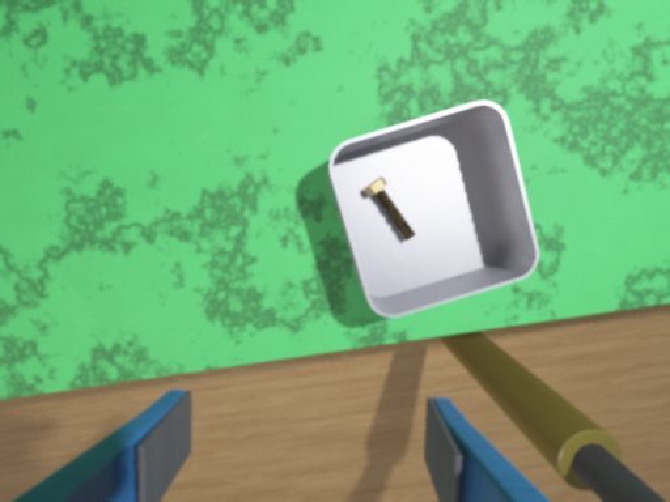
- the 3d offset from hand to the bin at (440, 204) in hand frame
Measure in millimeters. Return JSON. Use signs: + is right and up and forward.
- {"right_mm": 140, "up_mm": 87, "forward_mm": 380}
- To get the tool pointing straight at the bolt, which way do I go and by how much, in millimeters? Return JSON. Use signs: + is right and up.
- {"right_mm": 74, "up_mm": 83}
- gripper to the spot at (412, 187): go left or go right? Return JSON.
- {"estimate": "right"}
